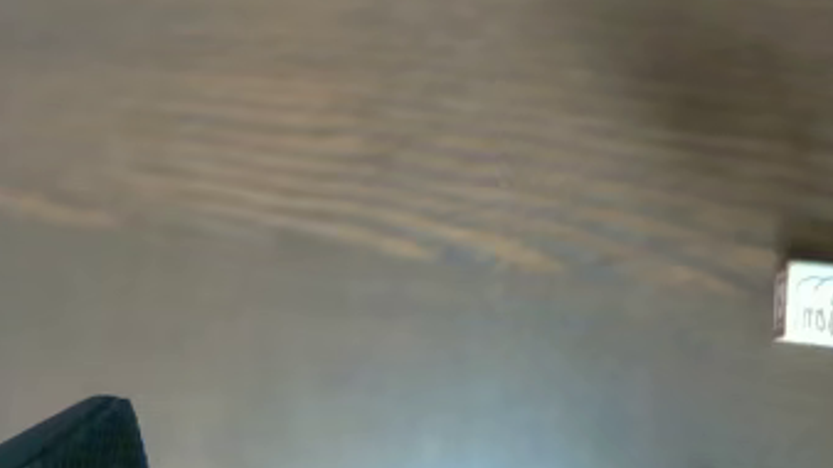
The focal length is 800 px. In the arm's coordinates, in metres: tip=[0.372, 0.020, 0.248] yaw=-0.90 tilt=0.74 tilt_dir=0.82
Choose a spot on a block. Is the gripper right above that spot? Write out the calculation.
Block: pixel (821, 289)
Where the gripper would land: (575, 402)
Error right in the image ≈ 0.097 m
Error up in the image ≈ 0.043 m
Image right, in the arm's axes = (cos(yaw), sin(yaw)) = (cos(-0.90), sin(-0.90)) = (0.622, -0.783)
Image up, in the arm's axes = (-sin(yaw), cos(yaw)) = (0.783, 0.622)
Move = error right × image right + error up × image up = 0.097 × (0.622, -0.783) + 0.043 × (0.783, 0.622) = (0.094, -0.049) m
New position = tip + move = (0.372, 0.020) + (0.094, -0.049) = (0.466, -0.029) m
Length of the move = √(0.094² + (-0.049)²) = 0.106 m
Lined up (within 0.02 m)? 0.106 ≥ 0.02, so no
